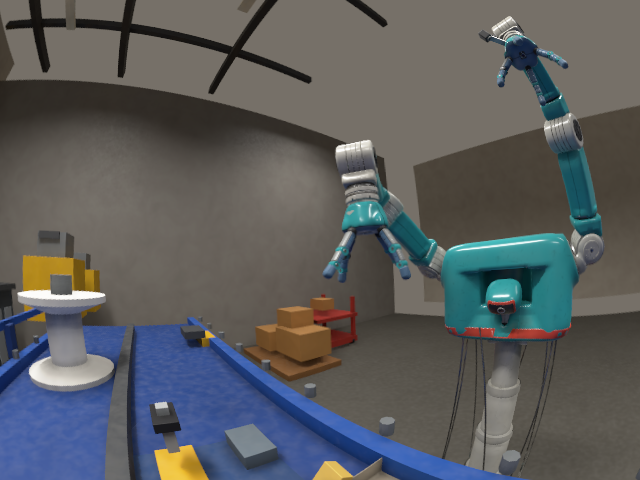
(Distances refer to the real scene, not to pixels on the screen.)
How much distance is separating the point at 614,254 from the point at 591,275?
92.0 cm

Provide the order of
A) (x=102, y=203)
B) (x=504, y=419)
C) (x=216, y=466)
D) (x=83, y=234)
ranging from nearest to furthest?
(x=216, y=466), (x=504, y=419), (x=83, y=234), (x=102, y=203)

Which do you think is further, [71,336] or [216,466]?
[71,336]

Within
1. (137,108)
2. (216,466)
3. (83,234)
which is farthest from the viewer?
(137,108)

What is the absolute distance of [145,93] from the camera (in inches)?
135.21

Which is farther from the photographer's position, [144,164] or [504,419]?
[144,164]

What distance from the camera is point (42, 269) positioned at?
1388mm

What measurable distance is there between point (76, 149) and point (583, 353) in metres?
7.820

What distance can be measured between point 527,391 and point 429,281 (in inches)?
276.36

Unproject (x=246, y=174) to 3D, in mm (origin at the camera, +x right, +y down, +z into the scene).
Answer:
(-1380, -1230, 4653)

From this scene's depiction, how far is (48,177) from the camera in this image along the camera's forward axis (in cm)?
235.5

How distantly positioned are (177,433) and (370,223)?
0.802 meters

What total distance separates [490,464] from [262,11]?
4.835 meters

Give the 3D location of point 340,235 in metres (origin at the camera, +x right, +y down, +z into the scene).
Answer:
(0.472, -0.104, 5.980)

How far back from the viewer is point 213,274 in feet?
13.367

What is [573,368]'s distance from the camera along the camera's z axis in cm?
165.2

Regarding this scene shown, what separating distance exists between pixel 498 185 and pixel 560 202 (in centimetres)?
207.8

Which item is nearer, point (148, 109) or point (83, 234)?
point (83, 234)

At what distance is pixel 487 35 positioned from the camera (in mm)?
339

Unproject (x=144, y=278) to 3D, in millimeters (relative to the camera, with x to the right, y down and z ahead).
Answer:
(-2691, 590, 3338)

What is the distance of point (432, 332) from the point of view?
14.713 ft

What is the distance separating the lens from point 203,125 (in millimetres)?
4160

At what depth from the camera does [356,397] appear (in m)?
2.302
